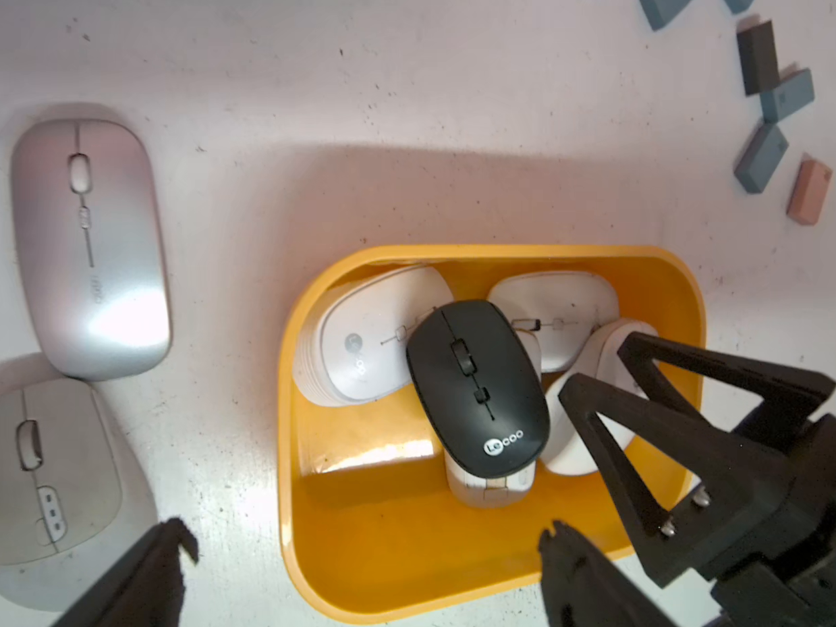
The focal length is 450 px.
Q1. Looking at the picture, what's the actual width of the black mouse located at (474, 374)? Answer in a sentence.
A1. The estimated width of the black mouse located at (474, 374) is 58mm.

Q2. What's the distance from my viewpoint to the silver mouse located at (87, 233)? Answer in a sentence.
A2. The picture puts the silver mouse located at (87, 233) at a depth of 195mm.

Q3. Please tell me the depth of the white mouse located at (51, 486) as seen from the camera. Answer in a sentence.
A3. The white mouse located at (51, 486) lies at roughly 190mm from the camera.

